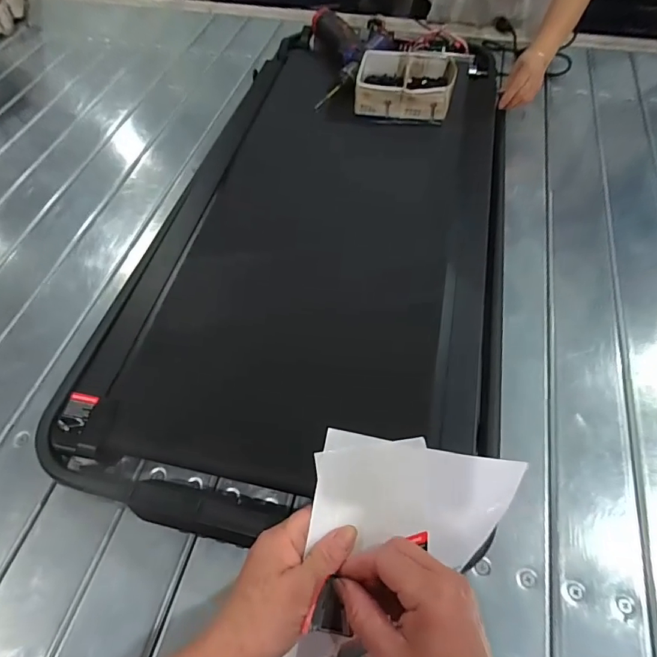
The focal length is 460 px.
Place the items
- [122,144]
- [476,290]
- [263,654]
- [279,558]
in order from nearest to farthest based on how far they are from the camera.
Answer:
1. [263,654]
2. [279,558]
3. [476,290]
4. [122,144]

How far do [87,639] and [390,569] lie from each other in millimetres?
413

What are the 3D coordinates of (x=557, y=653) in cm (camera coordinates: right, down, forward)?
(23.6, 33.7, 46.7)

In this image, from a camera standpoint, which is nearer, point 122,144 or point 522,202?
point 522,202

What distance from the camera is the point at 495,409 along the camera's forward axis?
563 mm

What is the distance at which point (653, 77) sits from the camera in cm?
116.6

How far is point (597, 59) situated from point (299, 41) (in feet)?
2.555

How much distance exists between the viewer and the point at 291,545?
11.33 inches

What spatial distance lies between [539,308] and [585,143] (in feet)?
1.728

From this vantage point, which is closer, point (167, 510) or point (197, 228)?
point (167, 510)

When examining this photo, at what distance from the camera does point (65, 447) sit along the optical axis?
0.523 metres

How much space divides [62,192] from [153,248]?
36.8 centimetres

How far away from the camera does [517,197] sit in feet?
2.948

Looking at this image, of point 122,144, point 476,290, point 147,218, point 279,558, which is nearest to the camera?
point 279,558

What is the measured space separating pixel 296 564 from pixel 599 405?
1.703 feet

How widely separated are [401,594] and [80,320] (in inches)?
25.64

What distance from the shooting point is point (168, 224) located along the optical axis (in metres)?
0.761

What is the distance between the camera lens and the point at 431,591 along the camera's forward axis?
0.249 metres

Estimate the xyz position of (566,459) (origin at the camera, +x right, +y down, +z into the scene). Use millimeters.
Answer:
(296, 165, 574)

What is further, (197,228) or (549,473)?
(197,228)

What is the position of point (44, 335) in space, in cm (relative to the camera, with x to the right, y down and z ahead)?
(-43.8, 1.2, 68.7)

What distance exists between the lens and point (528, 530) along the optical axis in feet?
1.747

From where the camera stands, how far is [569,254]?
801 mm
